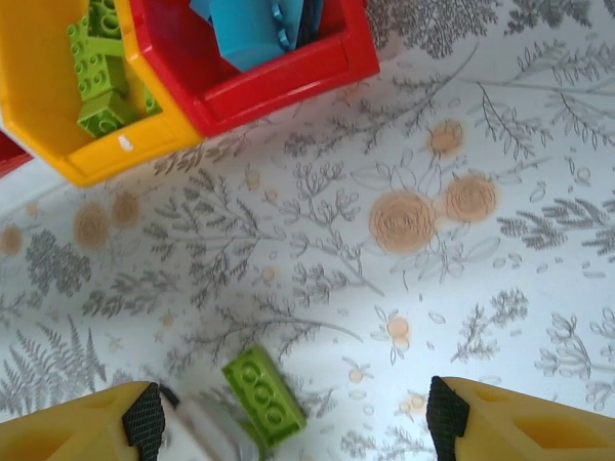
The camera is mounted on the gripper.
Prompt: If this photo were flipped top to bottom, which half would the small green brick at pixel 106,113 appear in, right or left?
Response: left

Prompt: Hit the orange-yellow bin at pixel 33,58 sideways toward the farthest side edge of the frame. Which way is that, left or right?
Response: right

